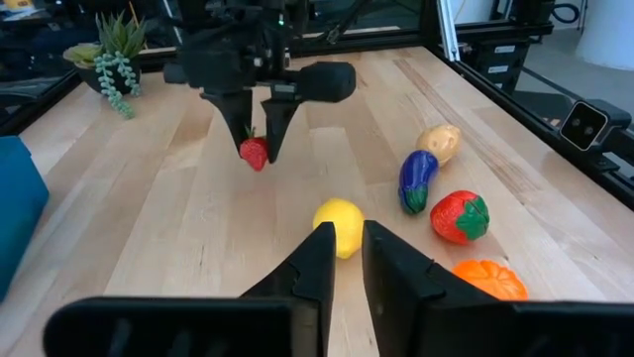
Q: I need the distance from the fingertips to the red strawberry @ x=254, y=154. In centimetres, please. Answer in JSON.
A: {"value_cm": 23.2}
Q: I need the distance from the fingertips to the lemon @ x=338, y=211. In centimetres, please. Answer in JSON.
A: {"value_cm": 14.7}
